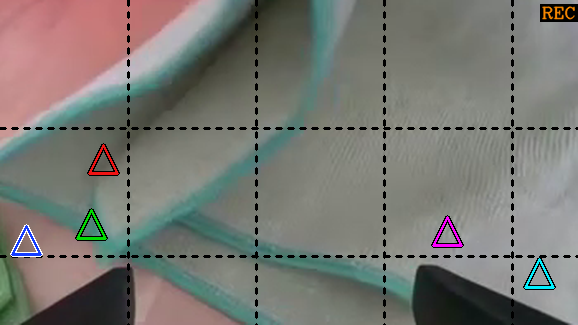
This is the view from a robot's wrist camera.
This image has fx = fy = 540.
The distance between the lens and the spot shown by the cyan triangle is 22.2 centimeters.
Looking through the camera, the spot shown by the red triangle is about 17.7 centimeters away.
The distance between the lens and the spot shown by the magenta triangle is 22.2 centimeters.
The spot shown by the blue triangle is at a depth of 18.8 centimeters.
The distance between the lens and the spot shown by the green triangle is 18.5 centimeters.
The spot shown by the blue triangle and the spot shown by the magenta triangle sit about 16.4 centimeters from each other.
